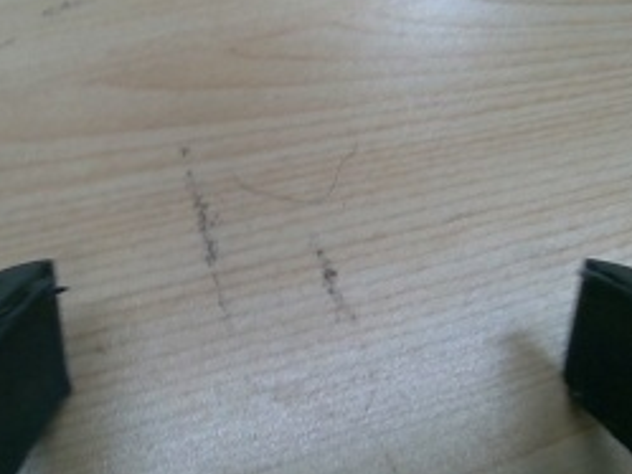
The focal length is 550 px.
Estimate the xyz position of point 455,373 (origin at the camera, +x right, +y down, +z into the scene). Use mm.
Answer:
(25, 25, 101)

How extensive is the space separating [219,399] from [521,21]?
0.122 meters

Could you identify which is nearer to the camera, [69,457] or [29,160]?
[69,457]

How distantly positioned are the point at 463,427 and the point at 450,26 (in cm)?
10.0

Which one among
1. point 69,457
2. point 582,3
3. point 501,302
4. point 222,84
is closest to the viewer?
point 69,457

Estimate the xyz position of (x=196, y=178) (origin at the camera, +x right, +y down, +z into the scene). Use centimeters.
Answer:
(-2.6, -1.3, 11.8)

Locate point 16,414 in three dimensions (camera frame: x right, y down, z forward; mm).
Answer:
(-39, 23, 68)

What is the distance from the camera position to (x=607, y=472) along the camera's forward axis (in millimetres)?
95

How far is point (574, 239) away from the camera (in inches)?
4.62

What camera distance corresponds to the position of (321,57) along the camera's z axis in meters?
0.138

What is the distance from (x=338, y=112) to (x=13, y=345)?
0.288 feet

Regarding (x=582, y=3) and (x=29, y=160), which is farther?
(x=582, y=3)

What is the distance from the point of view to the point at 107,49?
135mm

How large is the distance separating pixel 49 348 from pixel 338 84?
0.294 ft

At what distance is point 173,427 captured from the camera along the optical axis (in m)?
0.092

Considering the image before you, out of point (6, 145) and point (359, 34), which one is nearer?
point (6, 145)

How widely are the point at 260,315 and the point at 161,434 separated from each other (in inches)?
1.09

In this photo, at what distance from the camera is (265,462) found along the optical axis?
0.297 feet

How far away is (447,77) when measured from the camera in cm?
13.8

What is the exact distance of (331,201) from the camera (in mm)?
118

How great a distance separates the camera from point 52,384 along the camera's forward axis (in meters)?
0.077

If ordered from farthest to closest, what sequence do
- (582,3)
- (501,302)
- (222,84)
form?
1. (582,3)
2. (222,84)
3. (501,302)
